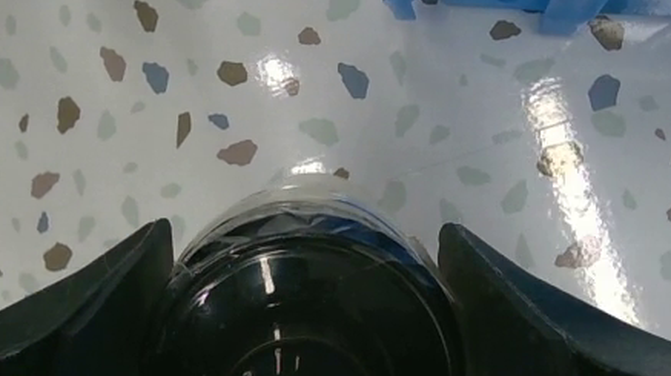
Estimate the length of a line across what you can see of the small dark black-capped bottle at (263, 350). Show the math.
Actual size ≈ 5.6 cm
Endpoints: (143, 350), (461, 350)
Apparent size = 461 - 143 = 318 px
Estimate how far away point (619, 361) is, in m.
0.064
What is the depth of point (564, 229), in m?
0.256
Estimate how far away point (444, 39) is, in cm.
26.9
